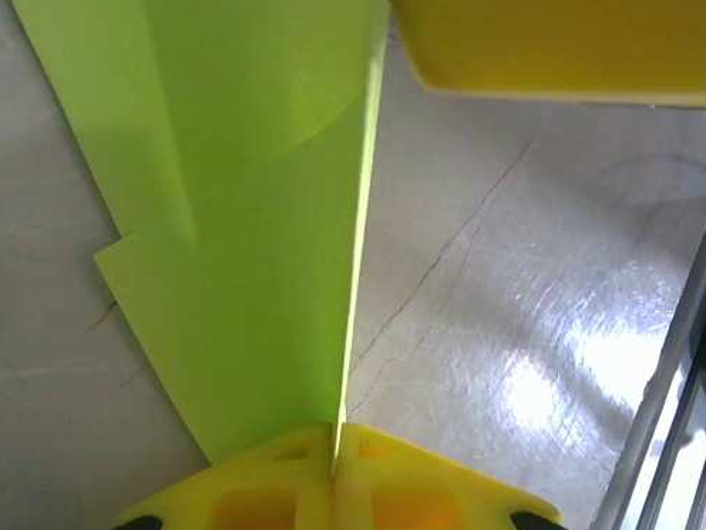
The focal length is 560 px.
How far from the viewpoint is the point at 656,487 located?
0.598ft

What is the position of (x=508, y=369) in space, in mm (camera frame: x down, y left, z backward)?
(25, -37, -134)

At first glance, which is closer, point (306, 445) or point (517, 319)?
point (306, 445)

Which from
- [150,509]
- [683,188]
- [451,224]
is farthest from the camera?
[683,188]

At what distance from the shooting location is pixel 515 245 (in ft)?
0.456

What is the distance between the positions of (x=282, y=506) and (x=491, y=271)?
0.079 m

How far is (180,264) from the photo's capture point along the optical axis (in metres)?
0.081

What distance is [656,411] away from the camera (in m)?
0.185

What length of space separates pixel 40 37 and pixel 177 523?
63 mm

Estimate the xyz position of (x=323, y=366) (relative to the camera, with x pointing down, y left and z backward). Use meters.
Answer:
(0.017, 0.005, -0.093)

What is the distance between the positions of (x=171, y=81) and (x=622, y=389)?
15.5 cm

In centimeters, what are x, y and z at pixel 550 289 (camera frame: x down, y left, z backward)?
(0.6, -5.1, -14.8)

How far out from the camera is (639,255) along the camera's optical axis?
0.184 meters

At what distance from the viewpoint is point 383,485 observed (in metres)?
0.072

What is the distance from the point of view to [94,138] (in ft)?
0.244

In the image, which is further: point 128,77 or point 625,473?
point 625,473

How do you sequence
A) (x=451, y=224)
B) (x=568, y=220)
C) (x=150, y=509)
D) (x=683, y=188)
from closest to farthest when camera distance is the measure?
(x=150, y=509) → (x=451, y=224) → (x=568, y=220) → (x=683, y=188)

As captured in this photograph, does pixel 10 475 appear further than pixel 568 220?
No

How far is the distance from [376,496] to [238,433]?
1.03 inches

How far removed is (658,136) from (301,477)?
187mm

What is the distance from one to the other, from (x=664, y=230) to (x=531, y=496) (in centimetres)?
16.0

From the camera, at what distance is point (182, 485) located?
70 mm

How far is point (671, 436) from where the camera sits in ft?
0.629
